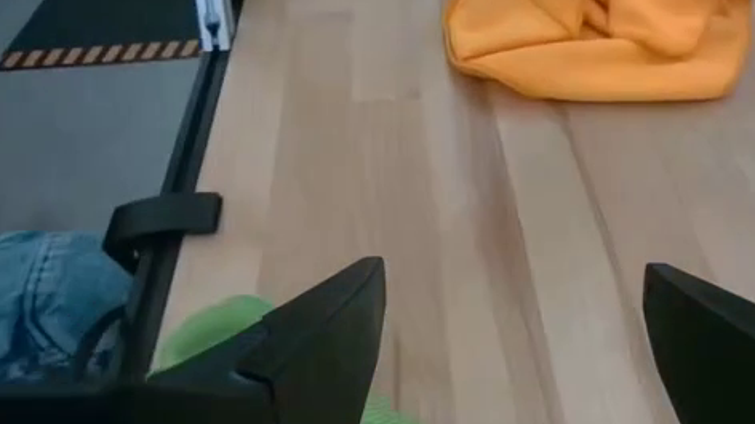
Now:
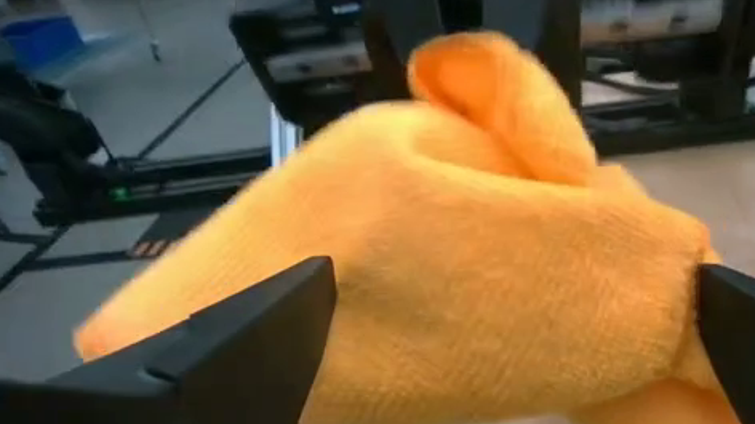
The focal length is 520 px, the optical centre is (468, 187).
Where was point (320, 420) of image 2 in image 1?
moved
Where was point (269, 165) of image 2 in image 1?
out of view
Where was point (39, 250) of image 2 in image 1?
out of view
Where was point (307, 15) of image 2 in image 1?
moved
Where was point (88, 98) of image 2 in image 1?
out of view
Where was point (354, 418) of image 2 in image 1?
moved
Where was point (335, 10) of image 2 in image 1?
moved
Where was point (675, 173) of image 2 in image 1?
out of view
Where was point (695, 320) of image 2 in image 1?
moved
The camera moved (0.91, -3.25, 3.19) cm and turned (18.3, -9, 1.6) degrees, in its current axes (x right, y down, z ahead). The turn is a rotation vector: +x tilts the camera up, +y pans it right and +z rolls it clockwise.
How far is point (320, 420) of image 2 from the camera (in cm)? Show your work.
In image 1: it moved, so can't triangulate
Depth: about 10.5 cm
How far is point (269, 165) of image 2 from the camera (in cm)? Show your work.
In image 1: out of view, so can't triangulate
Depth: about 49.3 cm
